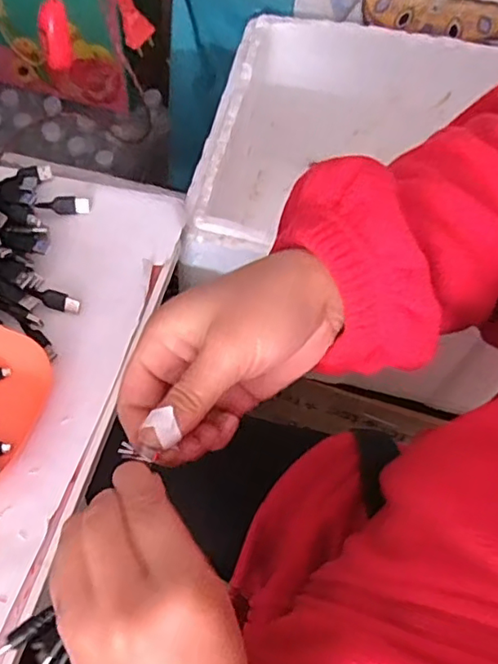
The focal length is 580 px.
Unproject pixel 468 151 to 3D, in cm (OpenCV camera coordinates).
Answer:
(11.1, -8.9, 33.4)

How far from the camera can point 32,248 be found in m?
0.510

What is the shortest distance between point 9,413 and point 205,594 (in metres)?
0.296

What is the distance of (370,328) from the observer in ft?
0.959

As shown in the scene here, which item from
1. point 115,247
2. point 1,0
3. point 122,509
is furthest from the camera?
point 1,0

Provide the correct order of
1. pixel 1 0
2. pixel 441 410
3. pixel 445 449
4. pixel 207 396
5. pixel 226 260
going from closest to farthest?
pixel 207 396
pixel 445 449
pixel 226 260
pixel 441 410
pixel 1 0

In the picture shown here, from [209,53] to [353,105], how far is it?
8.20 inches

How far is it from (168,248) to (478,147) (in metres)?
0.281

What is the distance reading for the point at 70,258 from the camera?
519 mm

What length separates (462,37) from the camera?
2.442 ft

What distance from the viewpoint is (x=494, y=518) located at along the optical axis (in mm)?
236

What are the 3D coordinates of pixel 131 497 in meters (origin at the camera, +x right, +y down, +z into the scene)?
(-0.050, 0.070, 0.231)

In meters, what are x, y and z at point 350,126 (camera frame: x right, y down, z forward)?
(0.126, -0.258, 0.827)

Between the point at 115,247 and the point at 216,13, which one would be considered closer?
the point at 115,247

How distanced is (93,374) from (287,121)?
50.3 centimetres

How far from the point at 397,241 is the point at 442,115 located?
58.8cm

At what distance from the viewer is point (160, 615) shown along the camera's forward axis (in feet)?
0.634

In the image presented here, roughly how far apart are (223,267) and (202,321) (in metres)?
0.330

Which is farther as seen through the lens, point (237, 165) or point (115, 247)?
point (237, 165)

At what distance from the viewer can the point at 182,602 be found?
0.644 feet

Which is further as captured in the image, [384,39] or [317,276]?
[384,39]

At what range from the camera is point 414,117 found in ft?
2.642

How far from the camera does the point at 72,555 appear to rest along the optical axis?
8.66 inches
